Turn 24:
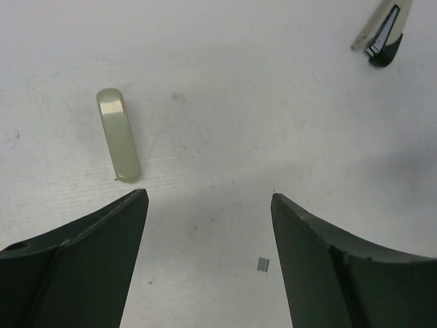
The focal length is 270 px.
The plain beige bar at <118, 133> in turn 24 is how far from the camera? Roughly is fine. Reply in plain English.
The range from the camera to the plain beige bar at <118, 133> in turn 24 is 0.29 m.
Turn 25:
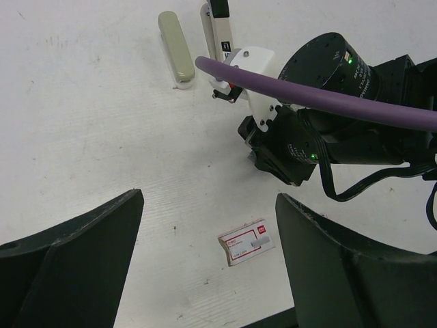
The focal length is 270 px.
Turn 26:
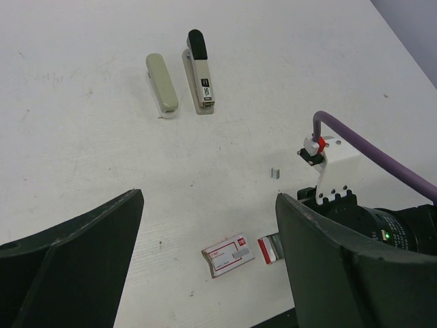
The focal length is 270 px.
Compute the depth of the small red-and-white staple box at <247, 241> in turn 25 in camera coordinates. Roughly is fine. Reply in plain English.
Along the camera's viewing axis, the small red-and-white staple box at <247, 241> in turn 25 is 0.35 m out.
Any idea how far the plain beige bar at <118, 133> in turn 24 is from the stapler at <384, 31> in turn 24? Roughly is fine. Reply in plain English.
The segment joining the plain beige bar at <118, 133> in turn 24 and the stapler at <384, 31> in turn 24 has a length of 0.43 m.
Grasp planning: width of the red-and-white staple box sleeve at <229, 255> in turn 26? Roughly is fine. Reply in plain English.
The red-and-white staple box sleeve at <229, 255> in turn 26 measures 0.04 m across.
